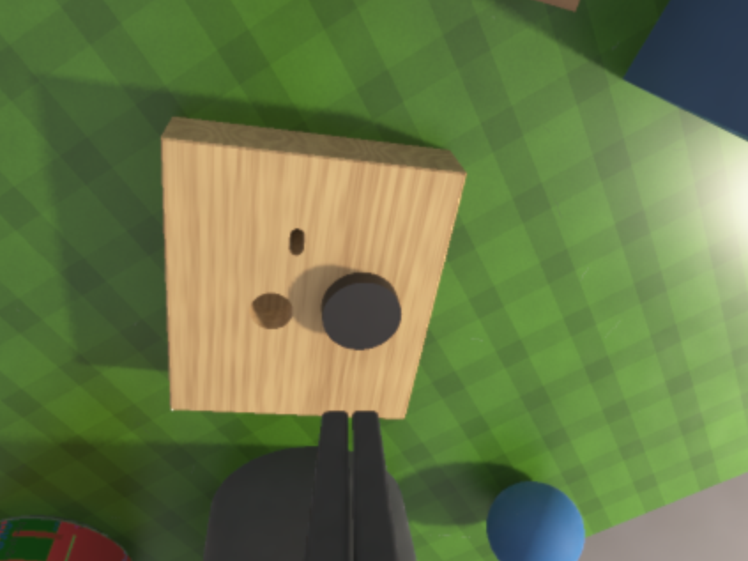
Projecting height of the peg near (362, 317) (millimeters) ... 6
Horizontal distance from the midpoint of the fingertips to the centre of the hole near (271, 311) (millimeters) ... 23
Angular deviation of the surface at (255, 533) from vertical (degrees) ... 1
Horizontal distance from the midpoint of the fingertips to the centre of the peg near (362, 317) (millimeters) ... 17
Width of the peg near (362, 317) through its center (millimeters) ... 23
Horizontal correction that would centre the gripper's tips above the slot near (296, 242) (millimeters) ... 11
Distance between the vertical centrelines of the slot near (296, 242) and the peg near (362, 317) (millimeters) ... 28
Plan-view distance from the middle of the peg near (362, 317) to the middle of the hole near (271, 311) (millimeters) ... 27
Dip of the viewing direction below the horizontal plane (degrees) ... 60
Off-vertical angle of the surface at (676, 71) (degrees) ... 0
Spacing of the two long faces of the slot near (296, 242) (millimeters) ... 4
